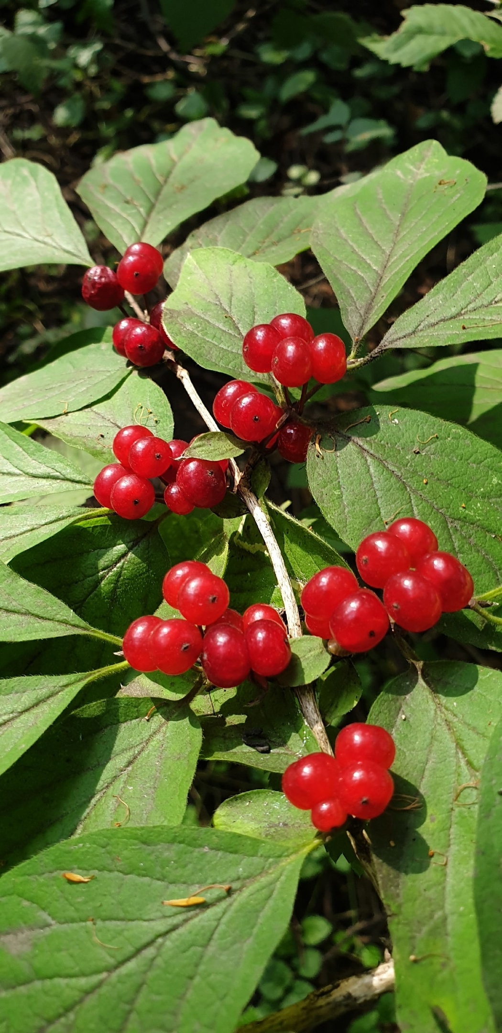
Prompt: Is the green leaf @ column 390, row 228's width under 15 mm? Reply YES or NO.
Response: NO.

Prompt: How long is the cluster of red berries @ column 399, row 580 in actual size? Tell me briefly.
Response: 22 mm or so.

Prompt: From the camera, how far is the red berry @ column 225, row 656? Answer in a sentence.
Response: I'd estimate 127 mm.

Prompt: distance the red berry @ column 225, row 656 and the cluster of red berries @ column 399, row 580
Tell me briefly.
Response: approx 26 mm

